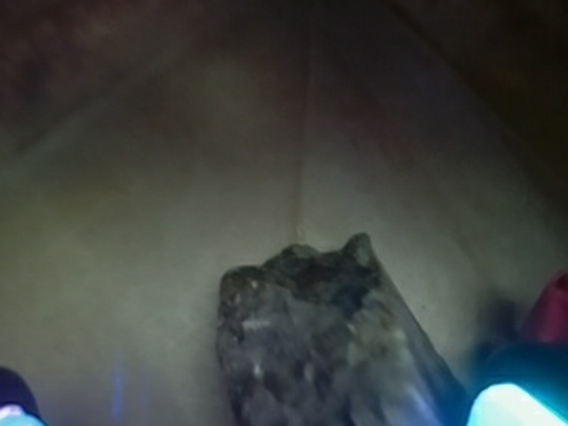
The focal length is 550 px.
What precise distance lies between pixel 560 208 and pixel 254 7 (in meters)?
0.07

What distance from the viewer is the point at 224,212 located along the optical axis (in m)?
0.10

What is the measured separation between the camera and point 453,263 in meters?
0.10

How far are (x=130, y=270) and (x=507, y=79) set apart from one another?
3.03 inches

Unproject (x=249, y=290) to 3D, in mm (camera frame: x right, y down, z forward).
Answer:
(-5, 11, 76)

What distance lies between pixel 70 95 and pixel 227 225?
3.8cm

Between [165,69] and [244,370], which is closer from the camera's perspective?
[244,370]

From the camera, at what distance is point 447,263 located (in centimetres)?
9.7

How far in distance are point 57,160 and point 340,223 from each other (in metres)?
0.05

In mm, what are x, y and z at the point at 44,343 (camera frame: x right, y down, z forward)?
(-40, 22, 89)

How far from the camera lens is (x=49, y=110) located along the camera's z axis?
0.10 metres

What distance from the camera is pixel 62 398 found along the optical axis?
0.09m

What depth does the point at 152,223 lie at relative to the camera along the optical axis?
0.313 feet

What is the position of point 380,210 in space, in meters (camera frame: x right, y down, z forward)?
(0.017, 0.000, 0.098)

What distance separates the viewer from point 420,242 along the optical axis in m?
0.10

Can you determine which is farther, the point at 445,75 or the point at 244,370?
the point at 445,75

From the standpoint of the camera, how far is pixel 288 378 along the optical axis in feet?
0.22

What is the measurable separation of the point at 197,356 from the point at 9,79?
60 mm

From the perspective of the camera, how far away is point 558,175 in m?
0.10

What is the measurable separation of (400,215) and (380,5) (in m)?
0.04

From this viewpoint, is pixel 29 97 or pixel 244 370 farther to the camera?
pixel 29 97
